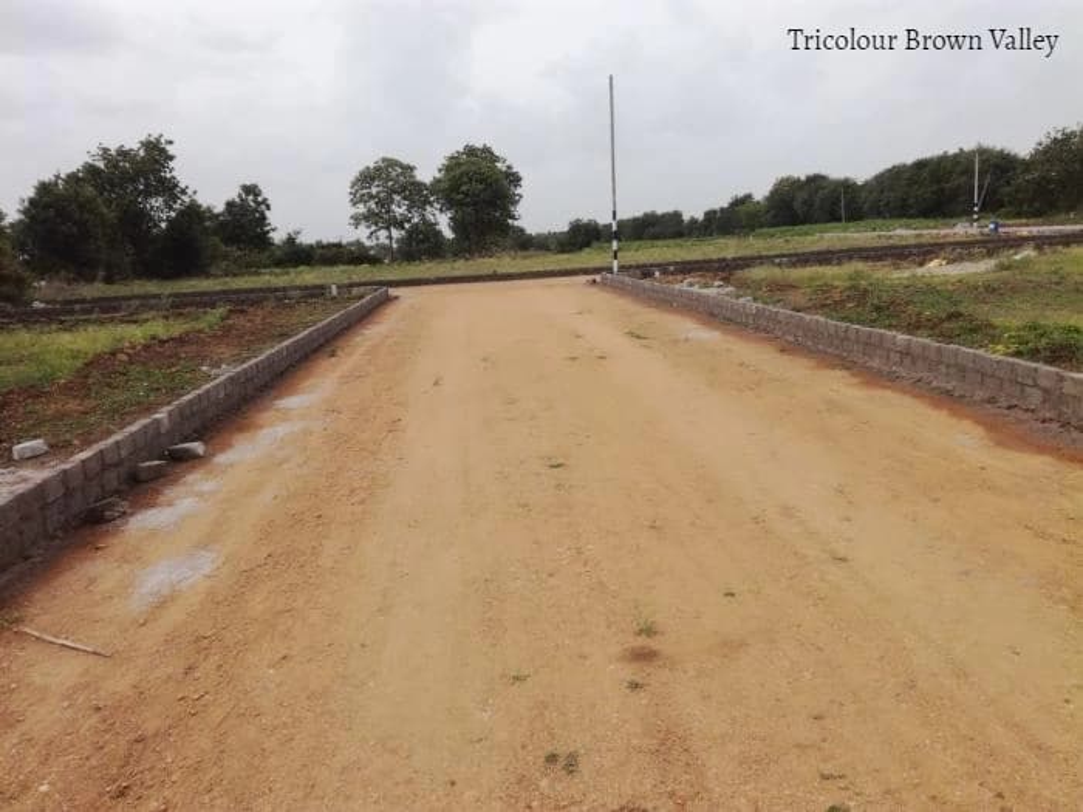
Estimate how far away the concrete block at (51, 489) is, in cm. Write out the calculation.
Opposite edges: (49, 473), (56, 500)
Physical size ~ 15.6 cm
Apparent size = sqrt((56 - 49)**2 + (500 - 473)**2) = 28 px
Focal length ~ 860 px
Depth = focal length * physical size / apparent size = 860 * 15.6 / 28 = 479.1 cm
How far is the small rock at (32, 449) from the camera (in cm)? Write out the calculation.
Opposite edges: (10, 454), (48, 445)
Physical size ~ 27.9 cm
Apparent size = sqrt((48 - 10)**2 + (454 - 445)**2) = 39 px
Depth = focal length * physical size / apparent size = 860 * 27.9 / 39 = 615.2 cm
